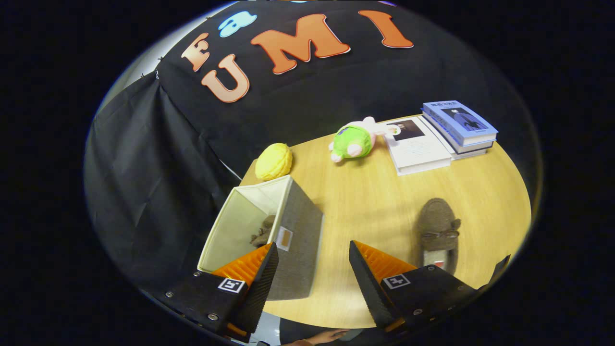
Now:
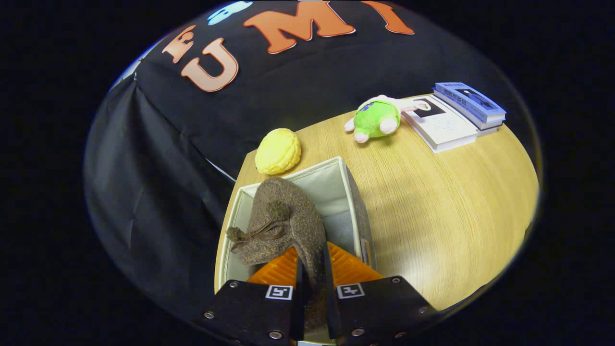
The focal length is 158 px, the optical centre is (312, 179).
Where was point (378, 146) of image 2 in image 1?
[351, 166]
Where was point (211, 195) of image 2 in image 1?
[220, 191]
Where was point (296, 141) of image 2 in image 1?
[287, 155]
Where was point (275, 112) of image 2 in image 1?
[280, 126]
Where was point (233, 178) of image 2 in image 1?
[240, 179]
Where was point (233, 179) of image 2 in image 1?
[241, 179]
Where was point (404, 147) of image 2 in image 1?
[373, 168]
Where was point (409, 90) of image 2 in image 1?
[403, 110]
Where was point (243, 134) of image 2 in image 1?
[252, 142]
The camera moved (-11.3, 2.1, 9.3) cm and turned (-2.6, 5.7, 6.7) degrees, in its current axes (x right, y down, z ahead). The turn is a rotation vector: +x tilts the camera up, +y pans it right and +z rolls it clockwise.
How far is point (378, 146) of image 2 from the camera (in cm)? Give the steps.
Match in image 1: (351, 166)
Lens distortion: too large to triangulate
Depth by eye ≈ 39.2 cm
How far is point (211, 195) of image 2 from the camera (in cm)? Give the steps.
Match in image 1: (220, 191)
Lens distortion: too large to triangulate
Depth by eye ≈ 71.3 cm
